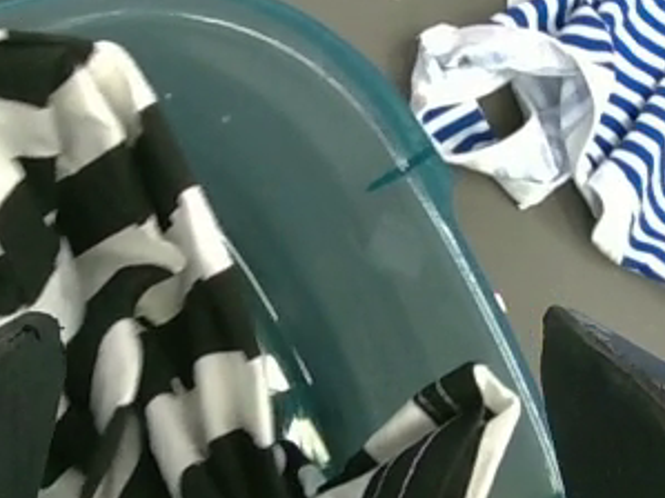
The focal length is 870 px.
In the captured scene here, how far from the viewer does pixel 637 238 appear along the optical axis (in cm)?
34.1

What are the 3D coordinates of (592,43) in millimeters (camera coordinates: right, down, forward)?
(98, -78, 330)

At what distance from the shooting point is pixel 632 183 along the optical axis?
1.118 feet

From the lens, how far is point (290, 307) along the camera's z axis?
0.266 meters

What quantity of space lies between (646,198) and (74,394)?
0.239 m

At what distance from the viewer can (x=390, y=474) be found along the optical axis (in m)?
0.220

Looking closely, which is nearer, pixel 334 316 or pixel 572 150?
pixel 334 316

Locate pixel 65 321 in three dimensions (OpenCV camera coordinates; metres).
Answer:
(-0.060, 0.016, 0.194)

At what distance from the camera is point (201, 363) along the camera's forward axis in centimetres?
19.6

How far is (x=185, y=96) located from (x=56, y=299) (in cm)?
7.2

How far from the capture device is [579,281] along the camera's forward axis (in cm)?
34.5

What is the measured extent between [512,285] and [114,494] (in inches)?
7.51

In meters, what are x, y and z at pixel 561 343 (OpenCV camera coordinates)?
(0.036, 0.015, 0.138)

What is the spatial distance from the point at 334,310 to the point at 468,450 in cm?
5.9

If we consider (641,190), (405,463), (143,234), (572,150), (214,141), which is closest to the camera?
(143,234)

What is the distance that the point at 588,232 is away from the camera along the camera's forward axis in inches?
13.77

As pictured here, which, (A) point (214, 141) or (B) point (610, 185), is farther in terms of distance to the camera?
(B) point (610, 185)

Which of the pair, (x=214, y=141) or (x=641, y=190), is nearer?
(x=214, y=141)

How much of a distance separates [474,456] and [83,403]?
0.313 ft

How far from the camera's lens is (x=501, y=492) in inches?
8.95

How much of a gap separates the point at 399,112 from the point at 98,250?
0.088 meters

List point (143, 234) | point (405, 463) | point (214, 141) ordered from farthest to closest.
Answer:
point (214, 141)
point (405, 463)
point (143, 234)

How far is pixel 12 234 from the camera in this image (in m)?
0.183
